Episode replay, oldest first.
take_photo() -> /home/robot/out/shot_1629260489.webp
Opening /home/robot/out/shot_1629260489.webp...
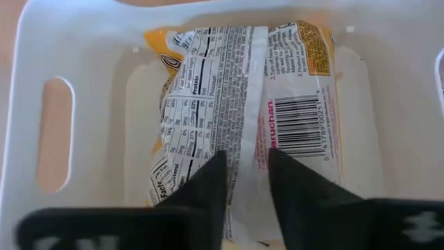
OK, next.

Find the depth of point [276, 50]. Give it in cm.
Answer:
about 11.6 cm
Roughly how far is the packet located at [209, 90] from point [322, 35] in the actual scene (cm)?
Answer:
about 6.7 cm
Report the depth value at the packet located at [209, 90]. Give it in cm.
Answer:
about 11.6 cm
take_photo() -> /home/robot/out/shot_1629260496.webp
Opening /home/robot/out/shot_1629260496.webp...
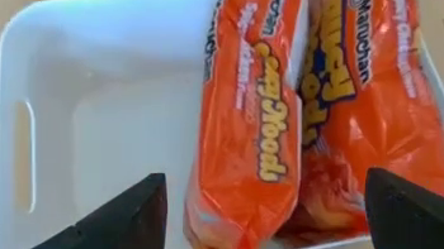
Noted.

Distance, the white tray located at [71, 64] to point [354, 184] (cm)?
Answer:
about 18.4 cm
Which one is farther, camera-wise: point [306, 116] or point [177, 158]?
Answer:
point [177, 158]
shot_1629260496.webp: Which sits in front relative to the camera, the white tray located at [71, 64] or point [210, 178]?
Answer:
point [210, 178]
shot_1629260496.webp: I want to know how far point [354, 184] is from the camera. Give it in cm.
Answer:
about 15.8 cm
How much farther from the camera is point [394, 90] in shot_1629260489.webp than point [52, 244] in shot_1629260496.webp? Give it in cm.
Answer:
8.2 cm
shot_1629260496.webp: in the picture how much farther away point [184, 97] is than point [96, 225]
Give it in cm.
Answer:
about 19.1 cm
